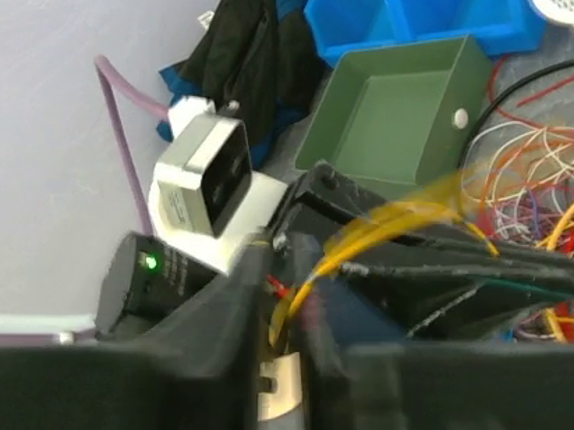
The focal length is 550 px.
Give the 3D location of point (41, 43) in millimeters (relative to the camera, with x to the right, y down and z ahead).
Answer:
(-350, -244, 754)

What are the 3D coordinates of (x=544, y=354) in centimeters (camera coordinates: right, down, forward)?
(1.6, 0.9, 3.4)

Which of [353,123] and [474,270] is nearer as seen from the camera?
[474,270]

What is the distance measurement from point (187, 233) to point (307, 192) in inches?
2.30

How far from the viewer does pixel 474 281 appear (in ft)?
0.746

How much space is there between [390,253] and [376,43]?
51.2 cm

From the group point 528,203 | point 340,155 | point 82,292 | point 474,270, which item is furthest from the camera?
point 82,292

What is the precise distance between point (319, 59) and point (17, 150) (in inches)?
17.71

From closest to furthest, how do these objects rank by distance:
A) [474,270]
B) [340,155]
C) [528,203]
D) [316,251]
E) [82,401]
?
1. [82,401]
2. [316,251]
3. [474,270]
4. [528,203]
5. [340,155]

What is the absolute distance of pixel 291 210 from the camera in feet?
0.802

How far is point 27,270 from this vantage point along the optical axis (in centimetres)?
79.3

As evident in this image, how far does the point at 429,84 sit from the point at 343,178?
1.514ft

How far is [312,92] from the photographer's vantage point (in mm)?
807

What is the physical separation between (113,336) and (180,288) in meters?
0.040

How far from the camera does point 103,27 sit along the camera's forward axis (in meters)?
0.807

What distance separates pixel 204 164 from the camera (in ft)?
0.730

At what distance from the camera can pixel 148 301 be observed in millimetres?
282

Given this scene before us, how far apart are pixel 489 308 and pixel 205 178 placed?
133 mm

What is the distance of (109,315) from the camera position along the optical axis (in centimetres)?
28.9

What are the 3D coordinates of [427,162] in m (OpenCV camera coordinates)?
(0.142, -0.054, 0.550)

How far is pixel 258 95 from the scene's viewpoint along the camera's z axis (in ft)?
2.431

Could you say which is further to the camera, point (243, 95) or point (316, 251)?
point (243, 95)
